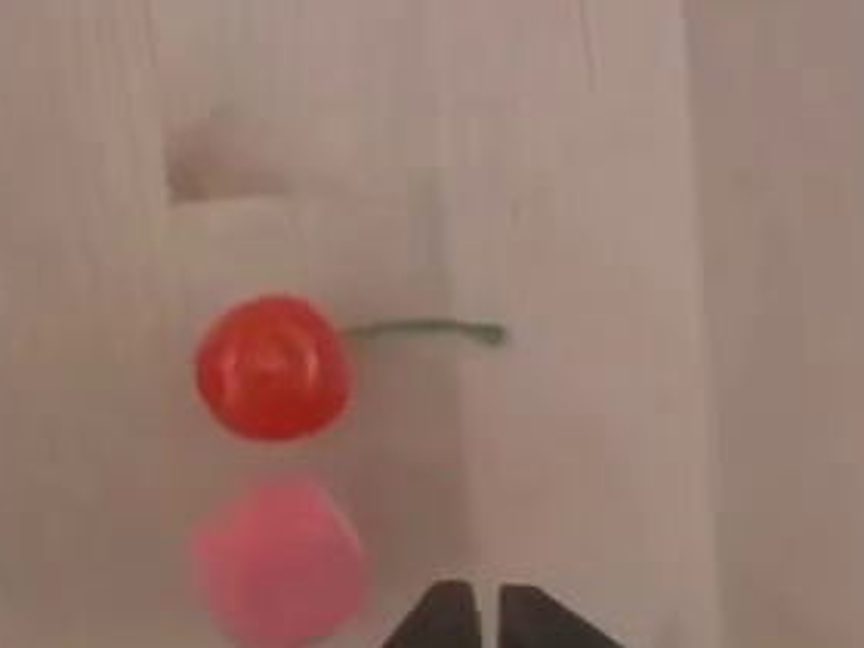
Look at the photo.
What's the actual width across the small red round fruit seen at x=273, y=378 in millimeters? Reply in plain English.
About 24 mm across.
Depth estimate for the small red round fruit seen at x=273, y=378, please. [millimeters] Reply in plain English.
It's about 163 mm away.
